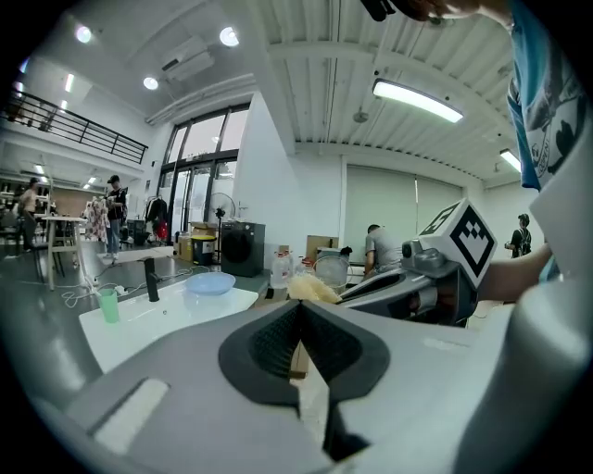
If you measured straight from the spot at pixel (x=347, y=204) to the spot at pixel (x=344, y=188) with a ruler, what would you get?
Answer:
Close to 1.1 feet.
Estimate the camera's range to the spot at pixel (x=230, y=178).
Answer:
It's about 10.5 feet away.
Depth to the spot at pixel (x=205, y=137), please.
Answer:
Around 10.8 feet.
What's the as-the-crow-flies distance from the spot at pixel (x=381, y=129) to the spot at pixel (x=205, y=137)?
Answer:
15.2 feet or so.
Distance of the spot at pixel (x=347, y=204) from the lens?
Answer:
About 8.9 feet from the camera.
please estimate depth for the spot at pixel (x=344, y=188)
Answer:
Roughly 8.4 feet from the viewpoint.
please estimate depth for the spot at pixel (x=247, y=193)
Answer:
About 9.3 feet.
